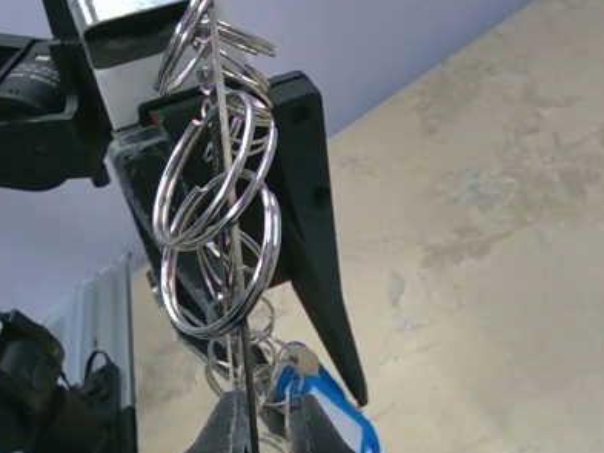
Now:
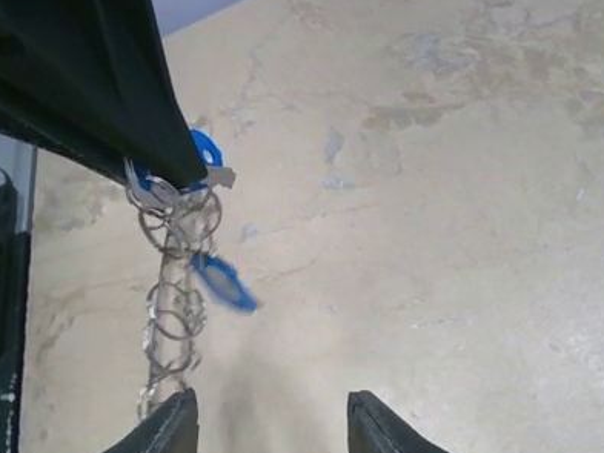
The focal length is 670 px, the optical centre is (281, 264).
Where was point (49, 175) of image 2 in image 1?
[145, 349]
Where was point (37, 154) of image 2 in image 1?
[132, 329]
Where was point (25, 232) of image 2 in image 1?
[130, 407]
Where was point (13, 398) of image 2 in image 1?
out of view
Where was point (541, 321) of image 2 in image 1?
out of view
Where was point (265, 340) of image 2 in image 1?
out of view
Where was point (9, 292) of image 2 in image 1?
out of view
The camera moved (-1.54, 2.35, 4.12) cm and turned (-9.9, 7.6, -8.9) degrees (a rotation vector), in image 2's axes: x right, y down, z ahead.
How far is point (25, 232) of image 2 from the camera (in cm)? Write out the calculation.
Same point in image 1: (130, 407)
Lens distortion: small
Corrected for the turn = (130, 407) rotated by (9.9, -7.6, 8.9) degrees = (25, 260)
Disparity in y = 260 - 232 = 28 px
Pixels from centre = 260 - 264 = -4 px
Depth = (focal length * move down - pixels from centre * move ahead) / disparity = (670 * 2.35 - (-4) * 4.12) / 28 = (1574.5 - (-16.48)) / 28 = 1590.98 / 28 = 56.8 cm
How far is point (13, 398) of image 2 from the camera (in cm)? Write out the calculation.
Same point in image 1: out of view, so can't triangulate
Depth: about 44.4 cm
